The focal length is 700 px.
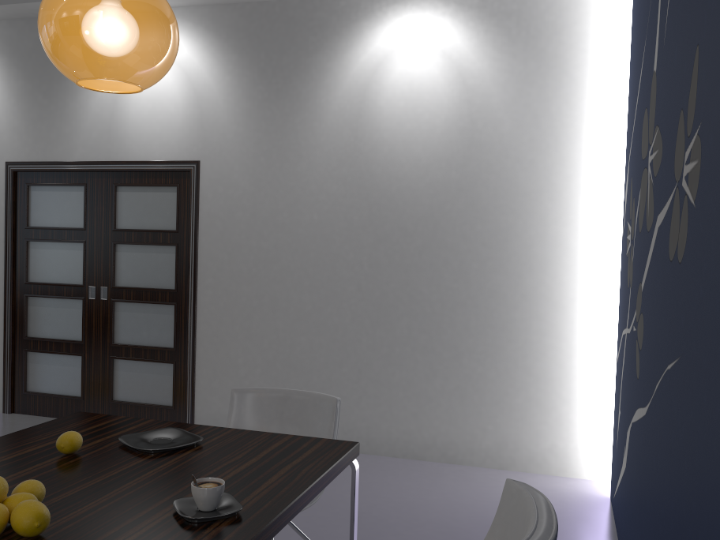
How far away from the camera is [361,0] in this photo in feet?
15.9

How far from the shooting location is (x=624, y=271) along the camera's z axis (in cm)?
388

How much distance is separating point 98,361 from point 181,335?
2.56ft

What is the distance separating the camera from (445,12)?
4692 millimetres

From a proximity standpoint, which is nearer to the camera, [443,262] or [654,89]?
[654,89]

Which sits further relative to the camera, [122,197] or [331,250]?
[122,197]

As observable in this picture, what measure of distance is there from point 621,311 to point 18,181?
471cm

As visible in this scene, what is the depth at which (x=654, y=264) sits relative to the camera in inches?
101

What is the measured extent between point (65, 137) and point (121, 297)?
1.35 m

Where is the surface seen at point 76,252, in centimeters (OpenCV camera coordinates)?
(-225, -14, 560)

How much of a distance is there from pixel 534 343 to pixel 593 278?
562 mm

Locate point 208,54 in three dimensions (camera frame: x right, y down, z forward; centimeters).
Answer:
(-112, -159, 519)

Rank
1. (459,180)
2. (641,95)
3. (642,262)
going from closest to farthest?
(642,262)
(641,95)
(459,180)

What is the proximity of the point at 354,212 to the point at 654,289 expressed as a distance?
265 centimetres

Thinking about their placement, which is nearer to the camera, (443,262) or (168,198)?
(443,262)

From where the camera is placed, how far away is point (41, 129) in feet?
18.4

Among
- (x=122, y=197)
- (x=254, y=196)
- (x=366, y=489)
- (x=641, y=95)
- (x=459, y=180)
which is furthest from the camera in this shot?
(x=122, y=197)

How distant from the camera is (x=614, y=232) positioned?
4417 millimetres

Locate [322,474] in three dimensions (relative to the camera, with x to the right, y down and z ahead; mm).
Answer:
(-108, 592, 2017)

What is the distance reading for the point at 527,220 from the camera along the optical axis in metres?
4.57

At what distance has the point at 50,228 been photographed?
564cm

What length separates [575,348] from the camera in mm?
4492

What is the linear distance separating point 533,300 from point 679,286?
260 centimetres
